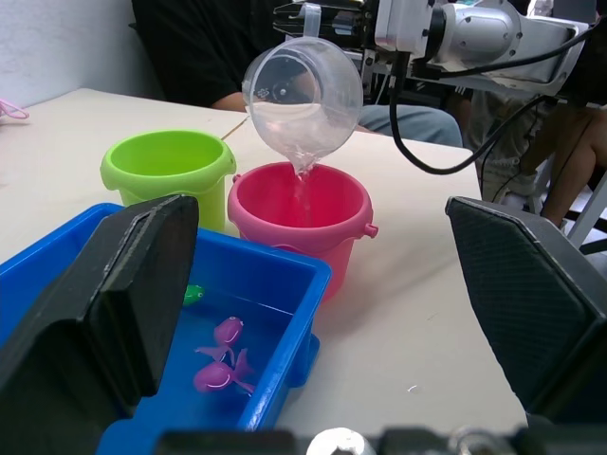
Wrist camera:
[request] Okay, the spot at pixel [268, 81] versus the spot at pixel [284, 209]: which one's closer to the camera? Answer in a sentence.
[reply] Weighing the spot at pixel [268, 81] against the spot at pixel [284, 209] for camera distance, the nearer is the spot at pixel [268, 81].
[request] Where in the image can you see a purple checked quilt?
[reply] I can't spot any purple checked quilt.
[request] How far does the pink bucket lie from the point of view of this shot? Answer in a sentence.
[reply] Relative to the camera, the pink bucket sits at a depth of 35.5 cm.
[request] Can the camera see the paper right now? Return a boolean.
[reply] false
